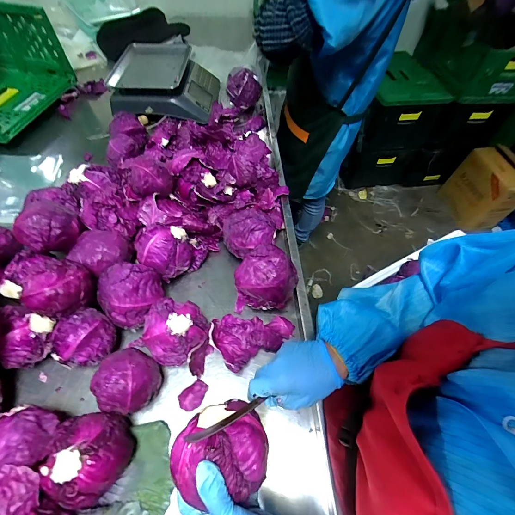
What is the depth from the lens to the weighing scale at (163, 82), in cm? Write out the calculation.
Opposite edges: (105, 82), (220, 82)
Real size across the line of sight ~ 40.3 cm
Size in the image = 220 - 105 = 115 px
Focal length ~ 270 px
Distance from the camera = focal length * real size / size in the image = 270 * 40.3 / 115 = 94.6 cm
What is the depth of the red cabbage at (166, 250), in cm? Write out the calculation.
Opposite edges: (136, 253), (192, 253)
Real size across the line of sight ~ 12.2 cm
Size in the image = 192 - 136 = 56 px
Distance from the camera = focal length * real size / size in the image = 270 * 12.2 / 56 = 58.8 cm
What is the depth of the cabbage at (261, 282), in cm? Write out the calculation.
Opposite edges: (265, 245), (265, 310)
Real size across the line of sight ~ 13.6 cm
Size in the image = 310 - 245 = 65 px
Distance from the camera = focal length * real size / size in the image = 270 * 13.6 / 65 = 56.5 cm
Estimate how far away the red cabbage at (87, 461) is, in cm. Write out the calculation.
Opposite edges: (88, 413), (88, 508)
Real size across the line of sight ~ 13.8 cm
Size in the image = 508 - 413 = 95 px
Distance from the camera = focal length * real size / size in the image = 270 * 13.8 / 95 = 39.2 cm
